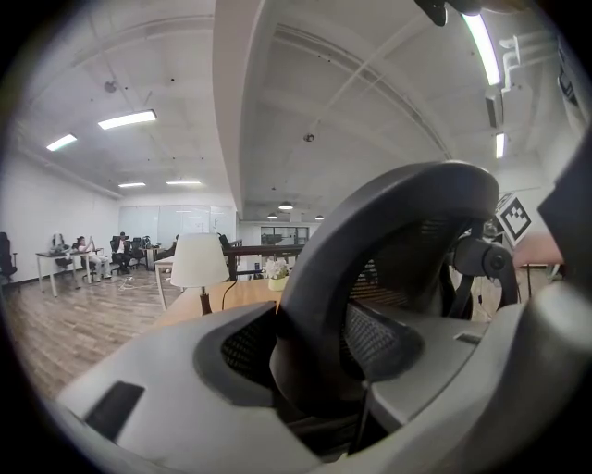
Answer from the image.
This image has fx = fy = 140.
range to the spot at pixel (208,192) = 411 centimetres
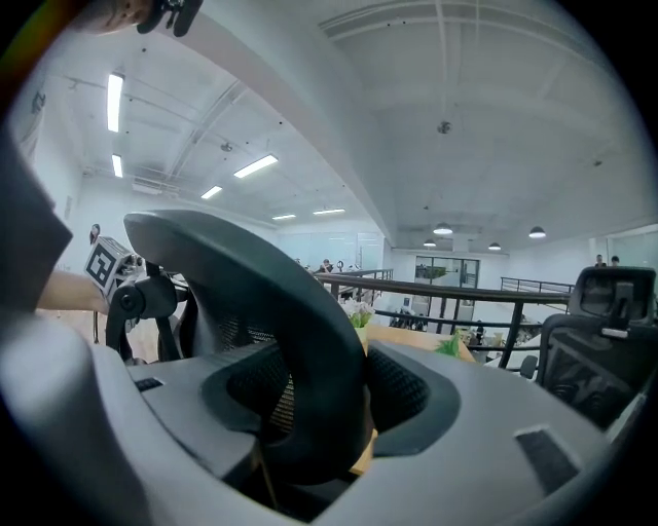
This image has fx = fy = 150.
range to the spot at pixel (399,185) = 337 centimetres
